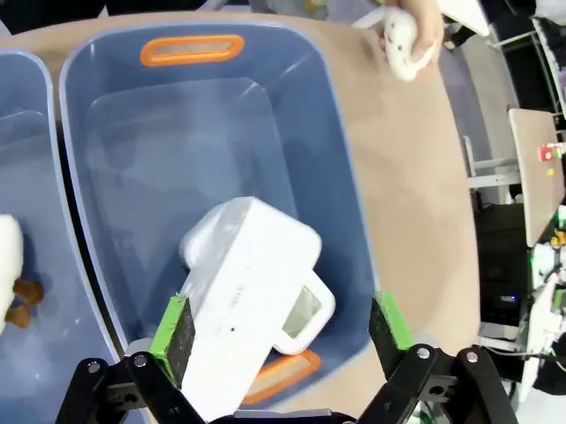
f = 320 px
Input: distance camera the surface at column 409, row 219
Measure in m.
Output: 0.428 meters
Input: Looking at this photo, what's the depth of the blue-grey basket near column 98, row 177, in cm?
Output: 22.8 centimeters
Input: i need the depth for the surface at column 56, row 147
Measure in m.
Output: 0.143 meters
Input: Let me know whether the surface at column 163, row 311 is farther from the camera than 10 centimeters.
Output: yes
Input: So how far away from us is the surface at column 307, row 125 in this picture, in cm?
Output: 27.9 centimeters
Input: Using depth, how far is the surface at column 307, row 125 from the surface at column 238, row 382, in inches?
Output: 8.6 inches
